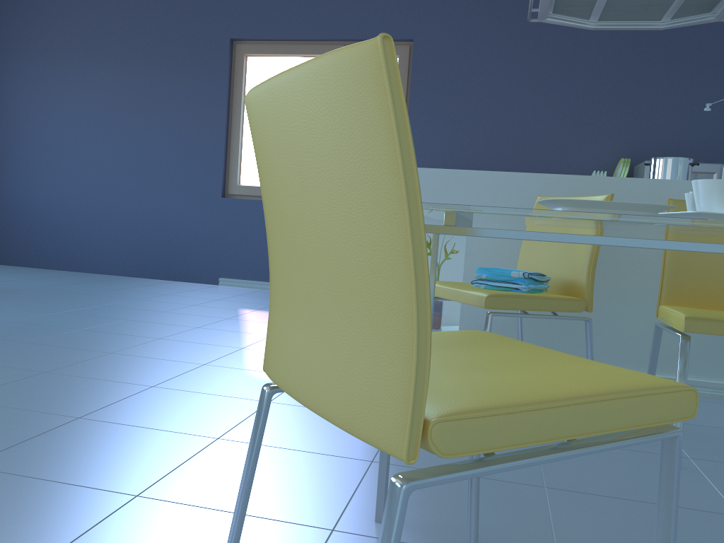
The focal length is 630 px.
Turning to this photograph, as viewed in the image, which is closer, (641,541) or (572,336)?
(641,541)

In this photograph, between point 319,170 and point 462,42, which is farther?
point 462,42

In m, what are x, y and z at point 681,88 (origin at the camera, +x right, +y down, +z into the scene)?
(2.19, -1.26, 4.30)

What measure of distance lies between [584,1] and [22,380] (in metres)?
2.61

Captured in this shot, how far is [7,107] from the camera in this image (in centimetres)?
546

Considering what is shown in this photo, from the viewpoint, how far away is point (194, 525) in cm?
110

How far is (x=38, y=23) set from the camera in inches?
211

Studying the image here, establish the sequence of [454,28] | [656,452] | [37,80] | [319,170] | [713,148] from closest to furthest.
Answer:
[319,170], [656,452], [713,148], [454,28], [37,80]

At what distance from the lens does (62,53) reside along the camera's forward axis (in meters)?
5.32

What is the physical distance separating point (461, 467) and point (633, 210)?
64 centimetres

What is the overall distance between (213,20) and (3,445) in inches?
171

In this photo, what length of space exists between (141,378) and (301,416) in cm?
63

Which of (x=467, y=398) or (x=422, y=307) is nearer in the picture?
(x=422, y=307)

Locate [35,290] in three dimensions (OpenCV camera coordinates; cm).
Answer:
(-210, 12, 404)

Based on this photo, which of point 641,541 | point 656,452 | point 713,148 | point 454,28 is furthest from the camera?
point 454,28

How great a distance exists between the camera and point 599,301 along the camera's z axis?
240 cm

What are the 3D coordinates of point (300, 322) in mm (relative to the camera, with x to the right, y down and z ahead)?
(-70, 59, 721)

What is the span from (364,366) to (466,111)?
428cm

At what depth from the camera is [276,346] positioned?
793 mm

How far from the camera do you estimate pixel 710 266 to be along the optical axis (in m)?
1.88

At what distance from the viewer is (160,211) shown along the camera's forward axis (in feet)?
17.1

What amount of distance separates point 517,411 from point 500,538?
24.6 inches

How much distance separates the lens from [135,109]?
5.20m
